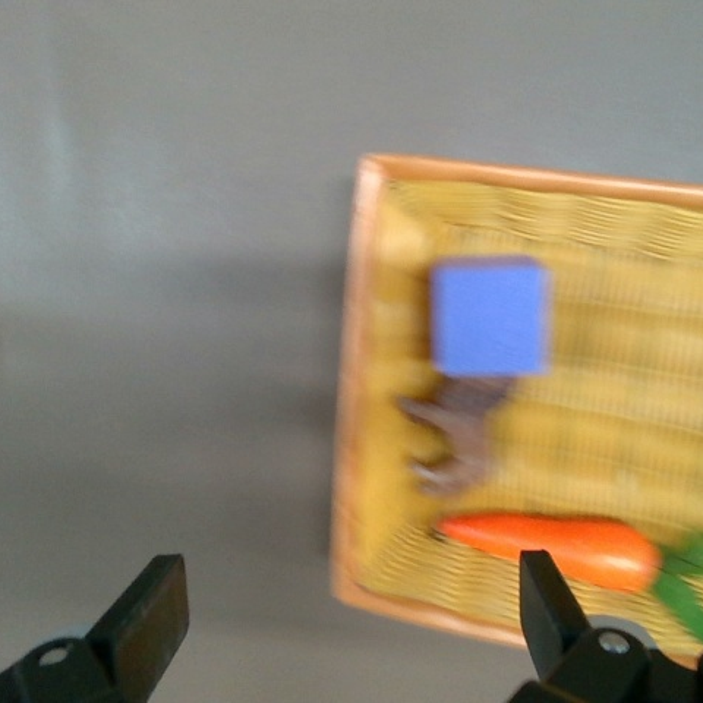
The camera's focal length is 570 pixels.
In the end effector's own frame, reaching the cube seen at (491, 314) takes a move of 0.067 meters right, 0.064 meters up and 0.161 meters forward.
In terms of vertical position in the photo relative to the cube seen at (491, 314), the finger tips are further down.
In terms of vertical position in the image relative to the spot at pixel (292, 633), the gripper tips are further up.
